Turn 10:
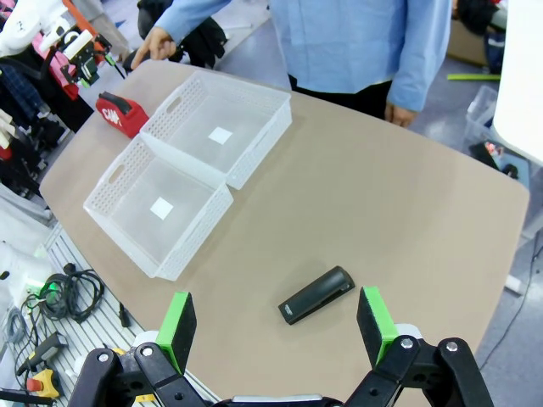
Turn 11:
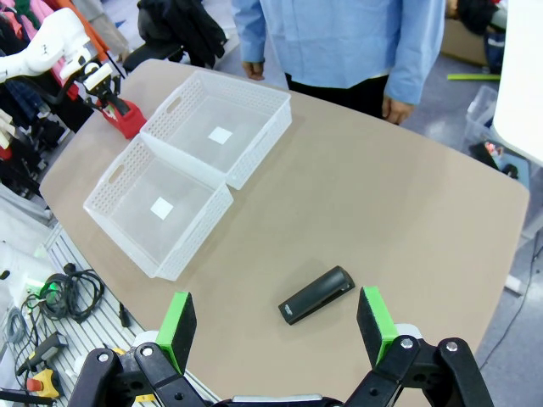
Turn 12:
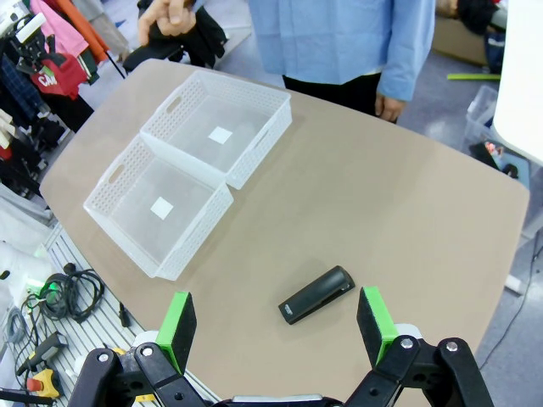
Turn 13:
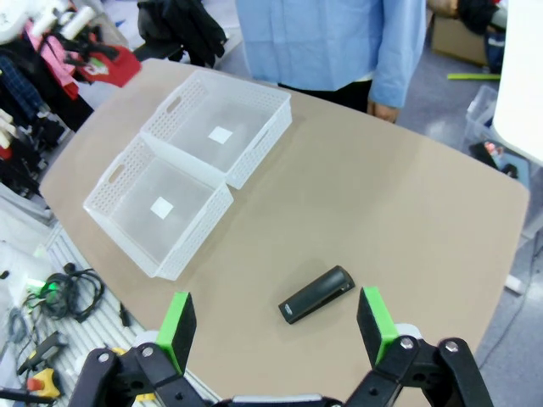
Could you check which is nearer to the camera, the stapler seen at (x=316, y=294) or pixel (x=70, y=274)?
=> stapler seen at (x=316, y=294)
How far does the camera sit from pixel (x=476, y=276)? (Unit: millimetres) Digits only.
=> 413
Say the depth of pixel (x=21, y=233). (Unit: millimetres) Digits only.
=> 1552
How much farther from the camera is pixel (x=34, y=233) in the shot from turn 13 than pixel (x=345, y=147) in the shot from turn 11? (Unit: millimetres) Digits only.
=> 1063
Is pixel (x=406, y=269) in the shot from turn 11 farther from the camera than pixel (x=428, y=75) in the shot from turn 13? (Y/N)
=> N
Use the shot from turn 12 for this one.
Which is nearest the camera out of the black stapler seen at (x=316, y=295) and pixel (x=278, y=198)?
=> black stapler seen at (x=316, y=295)
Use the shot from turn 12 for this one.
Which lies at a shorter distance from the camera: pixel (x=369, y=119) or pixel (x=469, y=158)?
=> pixel (x=469, y=158)
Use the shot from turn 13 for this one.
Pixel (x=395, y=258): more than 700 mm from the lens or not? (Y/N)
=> N
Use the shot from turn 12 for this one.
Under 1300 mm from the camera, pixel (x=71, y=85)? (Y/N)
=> Y
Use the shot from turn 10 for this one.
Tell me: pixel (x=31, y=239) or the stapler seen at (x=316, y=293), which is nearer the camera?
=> stapler seen at (x=316, y=293)
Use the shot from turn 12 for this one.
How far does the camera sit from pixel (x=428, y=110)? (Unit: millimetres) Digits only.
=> 1655
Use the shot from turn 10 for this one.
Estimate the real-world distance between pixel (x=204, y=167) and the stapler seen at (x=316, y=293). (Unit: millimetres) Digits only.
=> 300
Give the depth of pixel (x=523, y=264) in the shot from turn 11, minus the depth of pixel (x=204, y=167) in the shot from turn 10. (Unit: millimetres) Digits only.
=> 585
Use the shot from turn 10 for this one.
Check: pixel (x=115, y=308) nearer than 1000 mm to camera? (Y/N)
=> Y
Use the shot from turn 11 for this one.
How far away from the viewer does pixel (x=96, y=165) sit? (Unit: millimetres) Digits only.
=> 767
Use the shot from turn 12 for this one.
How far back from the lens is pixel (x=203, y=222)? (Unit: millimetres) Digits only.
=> 529
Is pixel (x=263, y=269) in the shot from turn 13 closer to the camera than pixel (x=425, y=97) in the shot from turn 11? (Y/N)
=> Y
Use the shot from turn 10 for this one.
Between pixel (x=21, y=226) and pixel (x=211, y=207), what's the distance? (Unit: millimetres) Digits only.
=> 1847
